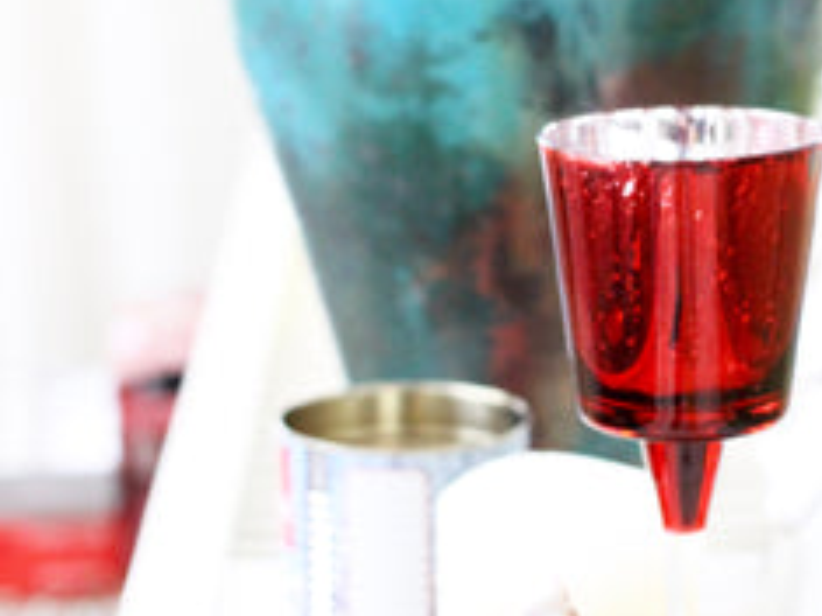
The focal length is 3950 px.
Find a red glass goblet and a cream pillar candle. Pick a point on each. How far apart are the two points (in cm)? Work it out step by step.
Red glass goblet: pixel (680, 302), depth ~ 97.3 cm
Cream pillar candle: pixel (550, 551), depth ~ 106.6 cm
Difference across the image ~ 7.7 cm
Depth difference = 106.6 - 97.3 = 9.3 cm
Distance = sqrt(difference across the image**2 + depth difference**2) = sqrt(7.7**2 + 9.3**2) = 12.1 cm
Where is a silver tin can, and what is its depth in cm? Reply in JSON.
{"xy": [372, 544], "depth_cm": 113.0}
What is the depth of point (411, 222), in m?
1.399
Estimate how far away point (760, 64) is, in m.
1.377
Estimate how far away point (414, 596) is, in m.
1.130
